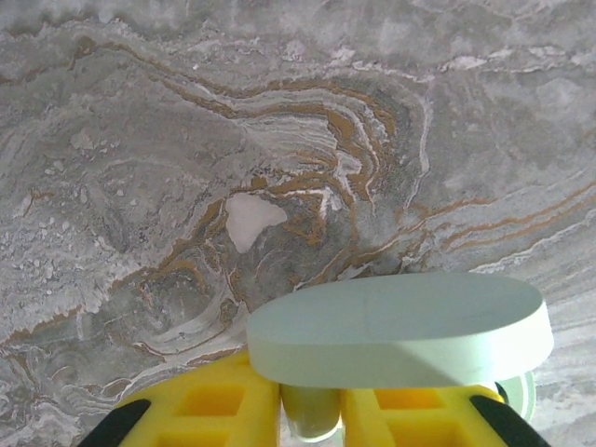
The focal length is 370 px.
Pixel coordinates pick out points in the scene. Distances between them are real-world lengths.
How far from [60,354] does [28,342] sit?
20mm

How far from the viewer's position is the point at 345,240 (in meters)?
0.11

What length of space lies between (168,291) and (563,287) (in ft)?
0.41

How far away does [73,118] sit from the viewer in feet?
0.46

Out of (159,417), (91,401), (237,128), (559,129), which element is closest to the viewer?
(159,417)

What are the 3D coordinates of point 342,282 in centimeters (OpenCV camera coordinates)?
(1.2, 1.7, 10.9)

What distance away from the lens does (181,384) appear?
0.07 metres

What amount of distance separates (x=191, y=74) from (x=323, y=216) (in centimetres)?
6.5

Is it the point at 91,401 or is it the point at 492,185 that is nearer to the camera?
the point at 492,185

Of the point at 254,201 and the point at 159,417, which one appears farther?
the point at 254,201

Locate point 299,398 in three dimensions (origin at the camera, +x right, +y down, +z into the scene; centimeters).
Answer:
(-0.1, 3.7, 7.7)

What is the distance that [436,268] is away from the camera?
0.341ft

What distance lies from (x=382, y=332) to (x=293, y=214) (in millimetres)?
60

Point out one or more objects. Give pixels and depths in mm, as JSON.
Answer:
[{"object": "pale rounded earbud", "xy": [310, 415], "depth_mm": 79}]

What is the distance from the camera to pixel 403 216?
4.15 inches

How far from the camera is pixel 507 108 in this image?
94 millimetres

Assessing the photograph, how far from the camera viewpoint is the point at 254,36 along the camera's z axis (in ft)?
0.37

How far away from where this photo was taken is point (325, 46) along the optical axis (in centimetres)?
10.7
